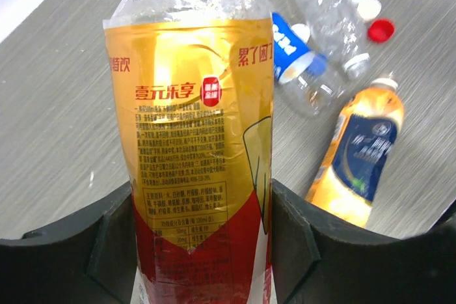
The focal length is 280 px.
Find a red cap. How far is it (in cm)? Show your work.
Location: (382, 27)
Opposite edges: (373, 22), (389, 38)
Size in the image = sqrt((389 - 373)^2 + (38 - 22)^2) = 23 px
Real size ≈ 3.2 cm
Depth = focal length * real size / size in the image = 280 * 3.2 / 23 = 39.0 cm
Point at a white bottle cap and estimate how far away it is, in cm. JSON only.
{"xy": [368, 8], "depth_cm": 40.3}
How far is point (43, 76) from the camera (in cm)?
48.0
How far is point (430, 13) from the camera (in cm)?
39.4
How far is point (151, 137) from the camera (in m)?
0.093
